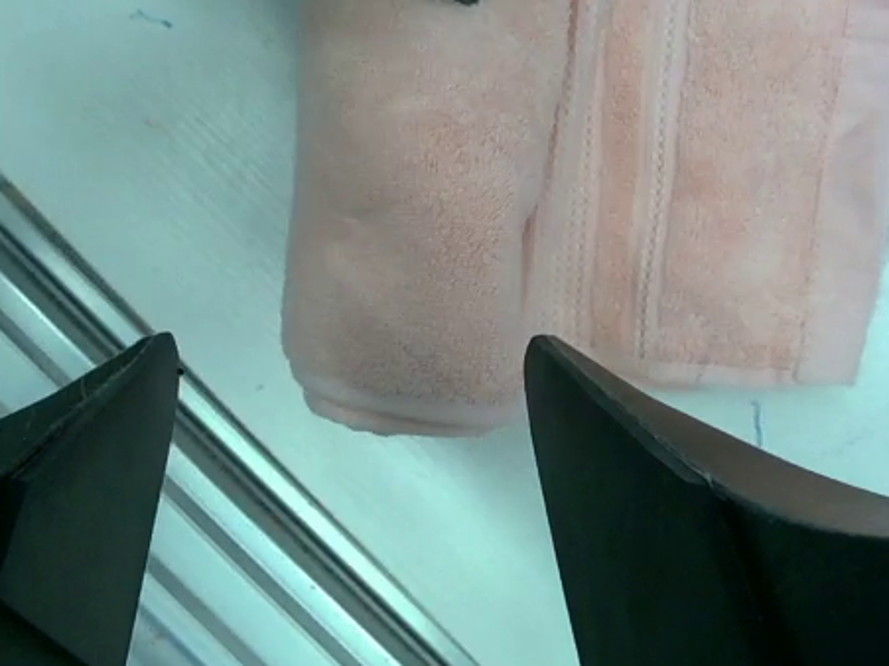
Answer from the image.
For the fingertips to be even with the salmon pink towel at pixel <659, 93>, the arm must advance 12 centimeters.
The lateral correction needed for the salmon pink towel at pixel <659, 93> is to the right.
